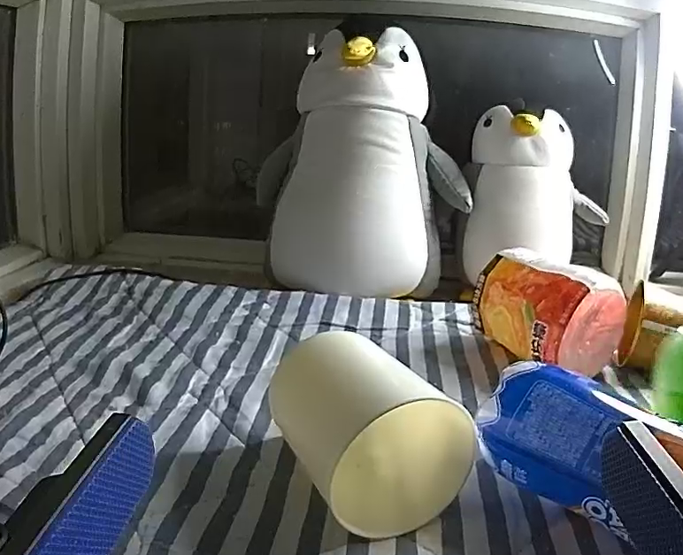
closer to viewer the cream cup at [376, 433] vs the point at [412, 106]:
cream cup at [376, 433]
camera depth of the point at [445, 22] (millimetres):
570
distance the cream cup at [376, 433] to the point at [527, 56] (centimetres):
52.0
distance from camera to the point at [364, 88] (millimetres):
487
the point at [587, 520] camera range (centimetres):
23.2
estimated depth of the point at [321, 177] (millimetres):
514
